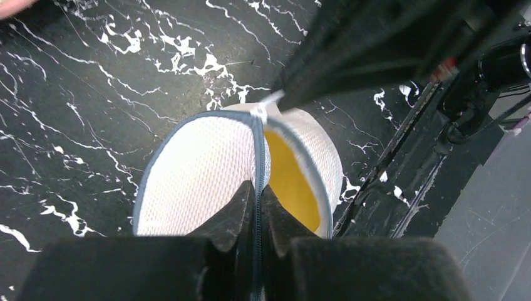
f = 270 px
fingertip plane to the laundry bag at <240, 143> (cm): 1.9
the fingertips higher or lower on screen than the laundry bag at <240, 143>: lower
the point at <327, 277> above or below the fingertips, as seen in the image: below
